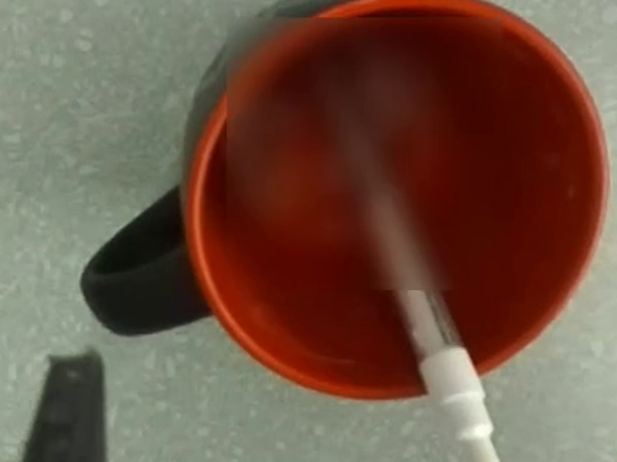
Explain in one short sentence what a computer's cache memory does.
Cache memory keeps frequently used data close to the processor so it can be accessed faster.

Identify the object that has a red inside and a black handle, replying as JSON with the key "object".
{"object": "mug"}

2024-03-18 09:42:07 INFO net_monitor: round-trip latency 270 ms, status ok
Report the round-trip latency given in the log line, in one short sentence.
The round-trip latency was 270 ms.

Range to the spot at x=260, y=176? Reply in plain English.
Approximately 30.1 centimetres.

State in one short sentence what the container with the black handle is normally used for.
It is normally used for drinking beverages such as coffee or tea.

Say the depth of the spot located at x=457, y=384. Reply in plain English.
Looks like 22.8 centimetres.

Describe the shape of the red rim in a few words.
Round, like a circle

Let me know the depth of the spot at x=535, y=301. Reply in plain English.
About 24.8 centimetres.

